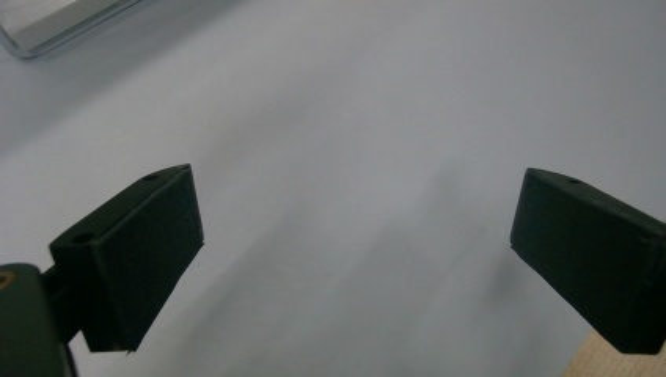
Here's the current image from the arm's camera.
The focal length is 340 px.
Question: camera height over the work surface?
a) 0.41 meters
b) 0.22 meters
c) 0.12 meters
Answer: c

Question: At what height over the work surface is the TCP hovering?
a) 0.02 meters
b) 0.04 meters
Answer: a

